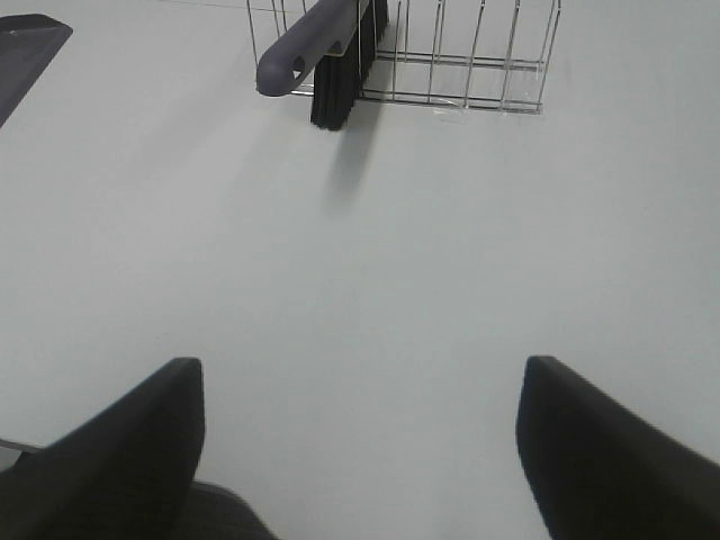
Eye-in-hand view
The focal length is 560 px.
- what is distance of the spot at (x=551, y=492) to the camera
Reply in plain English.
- Maybe 10.4 cm.
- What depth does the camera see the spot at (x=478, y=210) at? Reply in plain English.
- Its depth is about 48.3 cm.
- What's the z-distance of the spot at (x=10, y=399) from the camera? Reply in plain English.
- Close to 38.1 cm.
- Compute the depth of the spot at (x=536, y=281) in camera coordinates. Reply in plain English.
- 43.2 cm, roughly.
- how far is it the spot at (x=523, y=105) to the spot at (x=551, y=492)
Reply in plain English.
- It comes to 53.1 cm.
